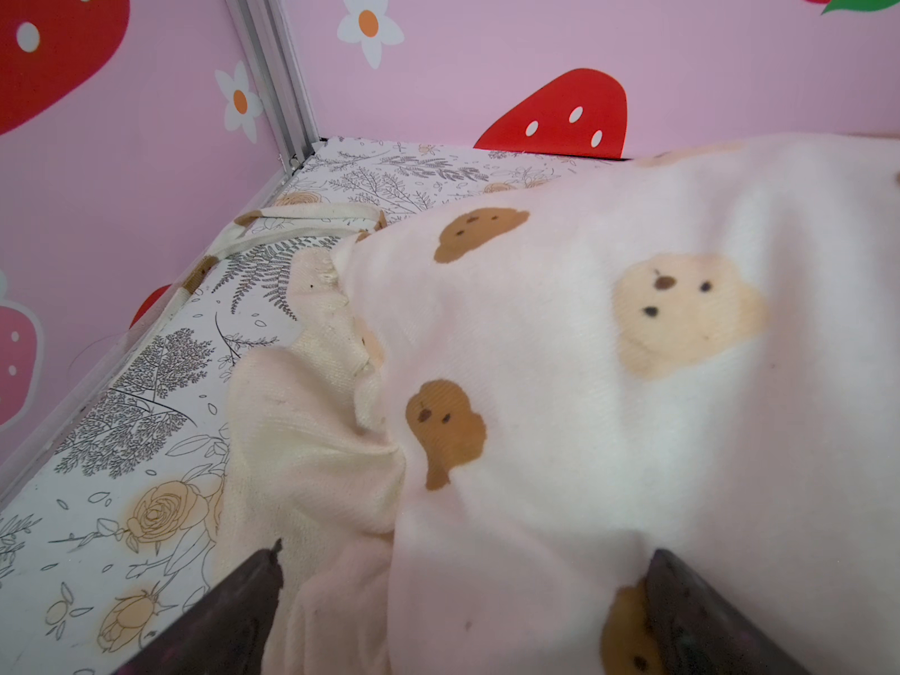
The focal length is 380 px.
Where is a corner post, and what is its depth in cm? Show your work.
Position in the image: (271, 75)
Edges: (257, 84), (300, 69)
Size in pixels = √((300 − 257)² + (84 − 69)²) = 46 px
Real size ≈ 4.3 cm
Distance from the camera = focal length × real size / size in pixels = 380 × 4.3 / 46 = 35.5 cm
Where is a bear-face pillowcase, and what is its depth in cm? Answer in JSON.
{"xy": [642, 379], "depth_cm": 9.7}
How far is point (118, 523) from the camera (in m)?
0.169
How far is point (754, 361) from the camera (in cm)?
9.0
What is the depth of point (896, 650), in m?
0.065
